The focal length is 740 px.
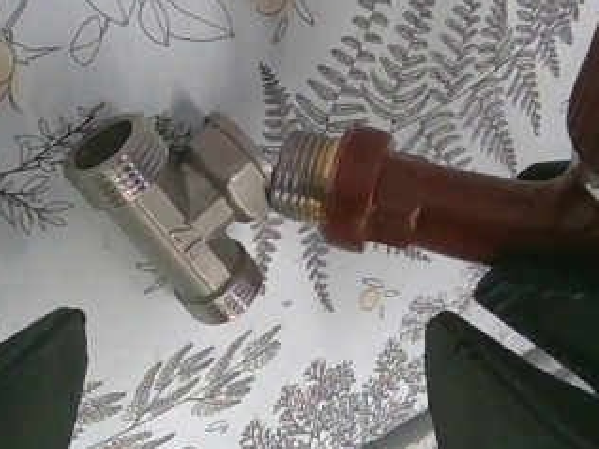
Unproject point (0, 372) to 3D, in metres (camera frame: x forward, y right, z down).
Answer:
(0.105, -0.044, 0.022)

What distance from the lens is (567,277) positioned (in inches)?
5.62

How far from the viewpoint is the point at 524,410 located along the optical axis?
0.313 ft

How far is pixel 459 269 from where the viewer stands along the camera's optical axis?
0.840ft

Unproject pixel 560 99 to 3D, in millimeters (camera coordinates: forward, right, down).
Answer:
(265, 92, -44)

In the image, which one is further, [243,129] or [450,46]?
[450,46]

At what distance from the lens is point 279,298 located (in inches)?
8.05

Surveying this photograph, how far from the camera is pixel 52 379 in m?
0.127

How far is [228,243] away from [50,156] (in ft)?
0.140

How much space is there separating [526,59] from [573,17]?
0.089 ft

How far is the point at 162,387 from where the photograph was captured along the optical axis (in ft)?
0.613

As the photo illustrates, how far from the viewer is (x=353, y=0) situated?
7.51 inches

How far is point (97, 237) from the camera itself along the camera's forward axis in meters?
0.163

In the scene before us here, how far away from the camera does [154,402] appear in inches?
7.36

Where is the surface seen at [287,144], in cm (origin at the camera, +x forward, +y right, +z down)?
(15.8, -0.3, -1.7)

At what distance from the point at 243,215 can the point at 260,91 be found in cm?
3.5

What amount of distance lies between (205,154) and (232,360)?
0.065 m

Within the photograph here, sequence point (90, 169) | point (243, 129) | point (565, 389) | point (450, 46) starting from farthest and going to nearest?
point (450, 46) > point (243, 129) > point (90, 169) > point (565, 389)

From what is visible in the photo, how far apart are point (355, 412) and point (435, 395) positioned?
10.2 centimetres

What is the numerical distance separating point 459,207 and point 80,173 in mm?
76

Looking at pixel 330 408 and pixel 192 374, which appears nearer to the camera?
pixel 192 374

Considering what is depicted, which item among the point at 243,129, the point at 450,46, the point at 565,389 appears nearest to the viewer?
the point at 565,389

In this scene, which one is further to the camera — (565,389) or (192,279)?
(192,279)
